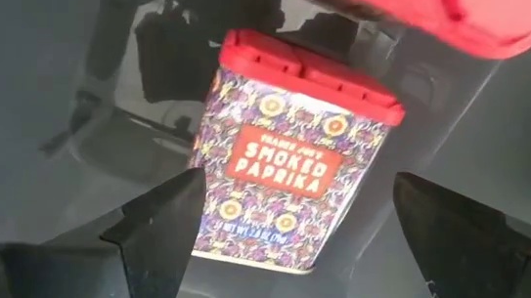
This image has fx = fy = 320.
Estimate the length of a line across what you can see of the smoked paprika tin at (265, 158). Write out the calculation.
Physical span ≈ 6.0 cm
Edge pixels: (197, 134), (356, 190)
Span in the image = √((356 - 197)² + (190 - 134)²) = 169 px
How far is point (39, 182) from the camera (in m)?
0.16
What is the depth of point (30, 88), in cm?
14.2
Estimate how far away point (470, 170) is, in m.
0.19
